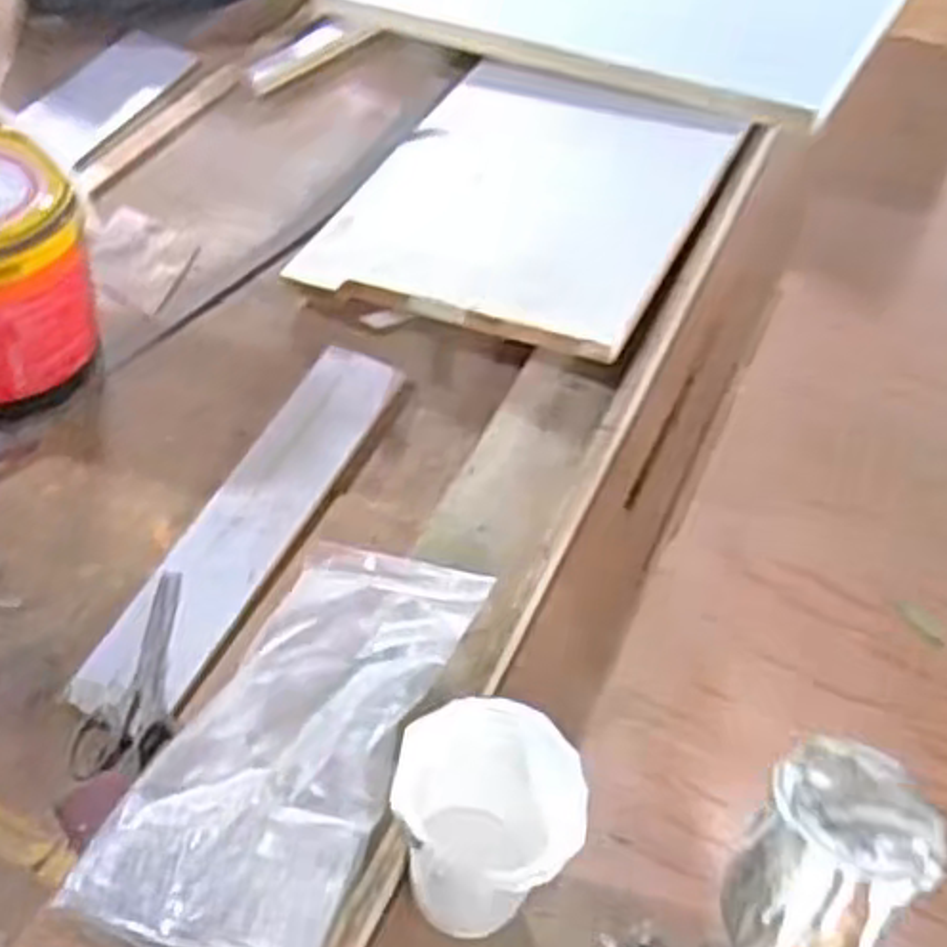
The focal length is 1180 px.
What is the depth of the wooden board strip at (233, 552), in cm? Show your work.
Edge pixels: (373, 357), (99, 714)
Actual size parallel to the image plane ≈ 32.0 cm
Apparent size = √((373 - 99)² + (714 - 357)²) = 450 px
Depth = focal length · actual size / apparent size = 1180 · 32.0 / 450 = 83.9 cm
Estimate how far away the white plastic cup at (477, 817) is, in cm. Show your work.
Edge pixels: (483, 697), (483, 939)
Actual size parallel to the image plane ≈ 12.8 cm
Apparent size = 939 - 697 = 242 px
Depth = focal length · actual size / apparent size = 1180 · 12.8 / 242 = 62.4 cm
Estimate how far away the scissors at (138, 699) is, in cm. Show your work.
Edge pixels: (181, 574), (74, 777)
Actual size parallel to the image plane ≈ 14.6 cm
Apparent size = √((181 - 74)² + (777 - 574)²) = 229 px
Depth = focal length · actual size / apparent size = 1180 · 14.6 / 229 = 75.2 cm
